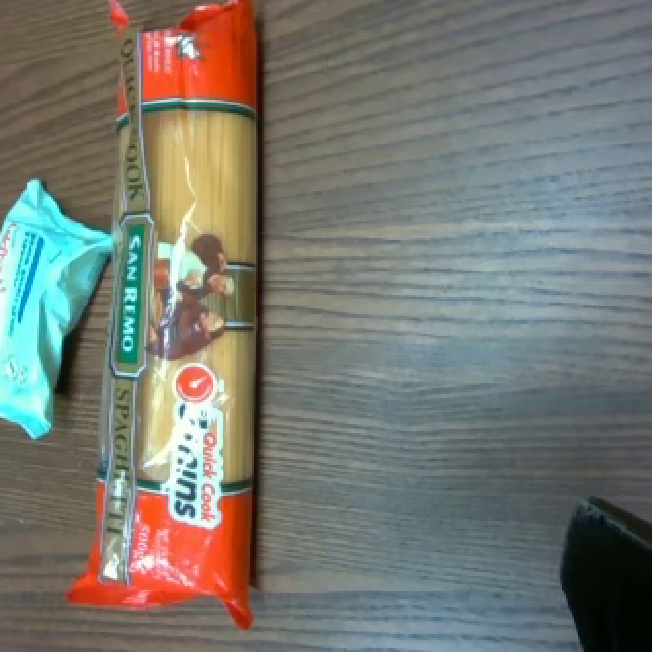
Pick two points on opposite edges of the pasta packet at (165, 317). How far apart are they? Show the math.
Physical size ≈ 27.5 cm
Opposite edges: (160, 604), (171, 30)
Size in the image = √((171 − 160)² + (604 − 30)²) = 574 px
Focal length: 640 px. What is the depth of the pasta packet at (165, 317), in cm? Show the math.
Depth = focal length × physical size ÷ size in the image = 640 × 27.5 ÷ 574 = 30.7 cm
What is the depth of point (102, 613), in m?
0.353
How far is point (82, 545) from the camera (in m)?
0.361
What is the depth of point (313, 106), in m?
0.320
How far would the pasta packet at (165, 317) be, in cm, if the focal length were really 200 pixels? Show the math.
Depth = focal length × physical size ÷ size in the image = 200 × 27.5 ÷ 574 = 9.6 cm
